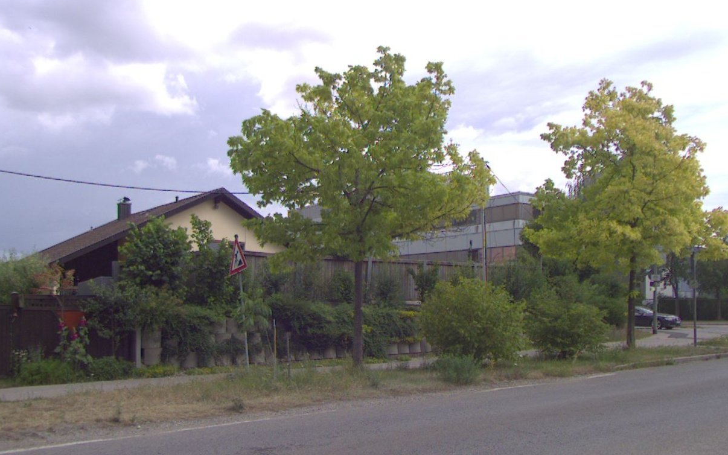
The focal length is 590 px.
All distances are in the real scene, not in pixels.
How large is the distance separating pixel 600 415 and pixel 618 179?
10019 mm

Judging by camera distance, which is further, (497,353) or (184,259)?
(184,259)

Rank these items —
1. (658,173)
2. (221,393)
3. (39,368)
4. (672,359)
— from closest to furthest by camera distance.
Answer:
1. (221,393)
2. (39,368)
3. (672,359)
4. (658,173)

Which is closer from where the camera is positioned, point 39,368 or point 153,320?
point 39,368

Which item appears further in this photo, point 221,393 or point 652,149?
point 652,149

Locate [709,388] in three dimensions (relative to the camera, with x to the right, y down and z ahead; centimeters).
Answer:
(567, 258, 1017)

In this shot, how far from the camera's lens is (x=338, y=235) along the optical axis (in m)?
12.7

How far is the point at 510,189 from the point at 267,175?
188 ft

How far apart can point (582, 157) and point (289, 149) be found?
35.3ft

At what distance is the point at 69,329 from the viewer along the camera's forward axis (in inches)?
515

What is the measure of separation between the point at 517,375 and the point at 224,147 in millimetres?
6958

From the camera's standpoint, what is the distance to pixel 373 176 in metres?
11.7

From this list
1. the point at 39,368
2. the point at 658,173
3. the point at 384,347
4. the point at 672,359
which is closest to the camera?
the point at 39,368

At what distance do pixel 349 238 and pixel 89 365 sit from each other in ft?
21.5

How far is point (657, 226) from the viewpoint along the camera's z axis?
15747mm

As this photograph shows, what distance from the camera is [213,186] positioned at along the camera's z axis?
3520 cm

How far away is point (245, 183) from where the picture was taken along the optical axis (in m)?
13.3

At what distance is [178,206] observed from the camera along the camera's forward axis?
33.1 meters

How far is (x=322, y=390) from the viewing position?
356 inches

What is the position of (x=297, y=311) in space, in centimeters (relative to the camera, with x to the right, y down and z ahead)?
(-193, 236, 1704)

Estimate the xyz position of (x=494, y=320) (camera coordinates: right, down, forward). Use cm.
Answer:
(280, 195, 1308)

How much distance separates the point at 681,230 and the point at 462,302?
6563 millimetres

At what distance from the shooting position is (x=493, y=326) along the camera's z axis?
42.2ft
